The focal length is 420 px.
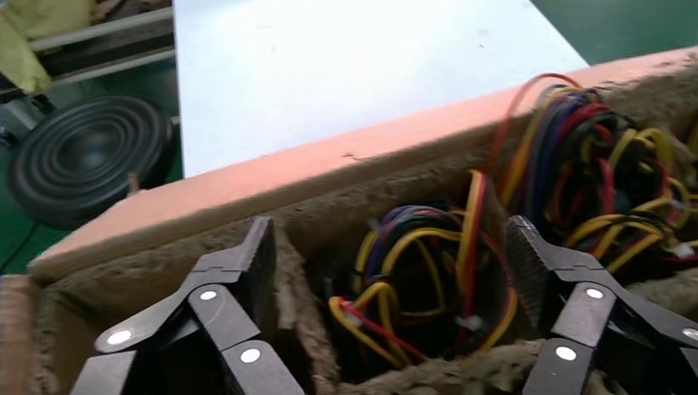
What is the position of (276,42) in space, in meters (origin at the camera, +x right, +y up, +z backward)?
(-0.106, 0.229, -0.633)

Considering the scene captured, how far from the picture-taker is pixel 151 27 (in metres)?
1.15

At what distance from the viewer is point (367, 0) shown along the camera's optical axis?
66.4cm

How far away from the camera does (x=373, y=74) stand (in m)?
0.57

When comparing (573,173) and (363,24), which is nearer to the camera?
(573,173)

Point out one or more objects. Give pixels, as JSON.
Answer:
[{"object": "power supply", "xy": [423, 276]}, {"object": "brown cardboard divider box", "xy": [287, 183]}]

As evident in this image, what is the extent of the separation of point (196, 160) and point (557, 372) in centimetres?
51.5

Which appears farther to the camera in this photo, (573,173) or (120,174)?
(120,174)

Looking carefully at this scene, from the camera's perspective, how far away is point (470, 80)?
21.45 inches

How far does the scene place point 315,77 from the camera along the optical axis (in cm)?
58.2

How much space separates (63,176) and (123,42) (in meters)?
0.52

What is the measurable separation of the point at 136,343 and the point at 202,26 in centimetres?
68.1

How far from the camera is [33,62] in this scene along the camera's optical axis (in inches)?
44.25

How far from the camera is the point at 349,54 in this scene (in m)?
0.60

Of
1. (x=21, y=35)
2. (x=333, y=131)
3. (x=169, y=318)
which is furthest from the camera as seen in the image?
(x=21, y=35)

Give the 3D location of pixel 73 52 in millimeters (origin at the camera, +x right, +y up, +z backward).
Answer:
(-738, 389, -1160)

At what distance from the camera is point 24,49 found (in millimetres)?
1108

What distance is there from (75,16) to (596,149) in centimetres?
139.2
